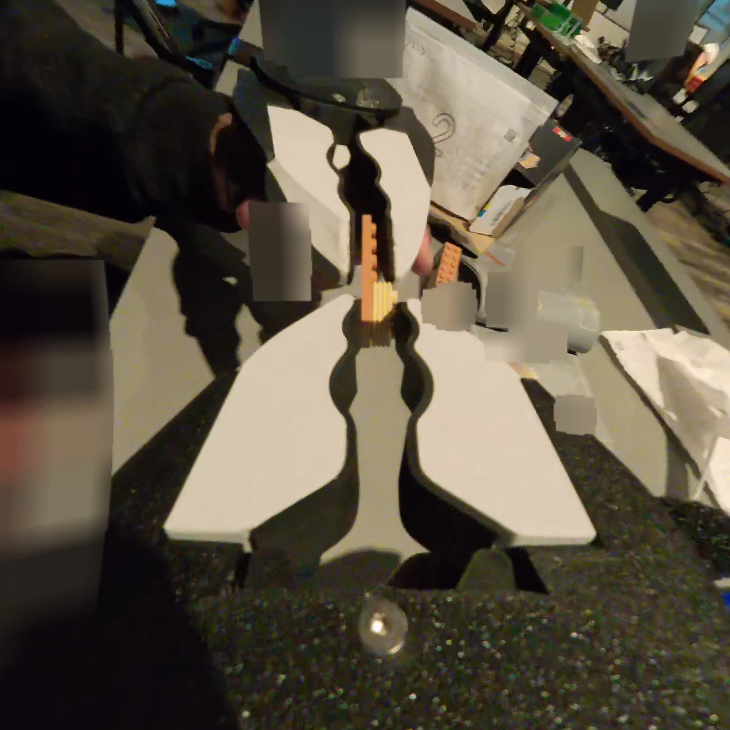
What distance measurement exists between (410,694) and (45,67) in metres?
0.385

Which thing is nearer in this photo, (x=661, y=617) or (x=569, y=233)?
(x=661, y=617)

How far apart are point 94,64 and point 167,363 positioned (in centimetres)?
21.7

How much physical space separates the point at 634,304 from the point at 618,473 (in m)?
0.563

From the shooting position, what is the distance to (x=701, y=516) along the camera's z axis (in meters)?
0.217

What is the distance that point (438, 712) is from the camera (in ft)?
0.150

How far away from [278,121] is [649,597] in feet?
0.628

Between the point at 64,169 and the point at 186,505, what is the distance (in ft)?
1.141

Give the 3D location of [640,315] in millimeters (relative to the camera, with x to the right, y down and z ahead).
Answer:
(351, -64, 521)

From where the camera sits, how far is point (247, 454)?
0.255ft

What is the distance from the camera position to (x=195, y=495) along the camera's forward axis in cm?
7.1

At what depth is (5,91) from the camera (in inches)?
10.69

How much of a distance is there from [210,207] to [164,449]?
250 millimetres

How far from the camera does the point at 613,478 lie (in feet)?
0.237

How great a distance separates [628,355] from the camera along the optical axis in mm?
434

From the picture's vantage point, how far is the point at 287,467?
2.97 inches

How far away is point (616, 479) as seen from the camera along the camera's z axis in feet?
0.237

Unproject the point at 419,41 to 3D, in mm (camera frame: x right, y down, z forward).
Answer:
(55, -321, 395)

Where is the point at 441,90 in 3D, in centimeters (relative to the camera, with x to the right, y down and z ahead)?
(7.9, -27.9, 40.8)
